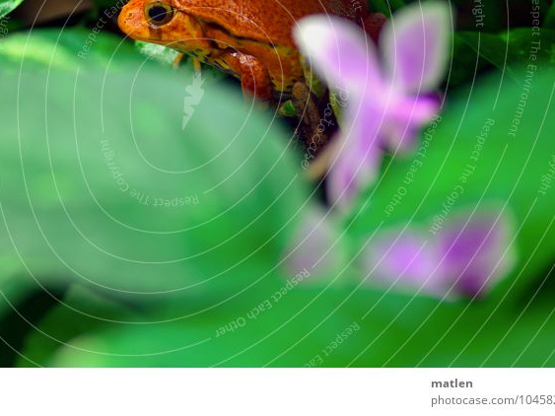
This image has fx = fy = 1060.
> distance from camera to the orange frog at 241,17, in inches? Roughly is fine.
about 11 inches
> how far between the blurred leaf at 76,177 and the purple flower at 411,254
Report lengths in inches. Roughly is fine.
about 4 inches
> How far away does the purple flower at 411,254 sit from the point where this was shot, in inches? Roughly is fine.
about 11 inches
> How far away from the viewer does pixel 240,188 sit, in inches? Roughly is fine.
about 11 inches
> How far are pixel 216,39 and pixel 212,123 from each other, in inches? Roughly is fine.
about 1 inch
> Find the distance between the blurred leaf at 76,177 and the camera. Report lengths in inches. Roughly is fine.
about 11 inches
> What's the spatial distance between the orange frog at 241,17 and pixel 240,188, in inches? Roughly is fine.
about 2 inches
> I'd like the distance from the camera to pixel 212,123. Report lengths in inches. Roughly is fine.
about 11 inches
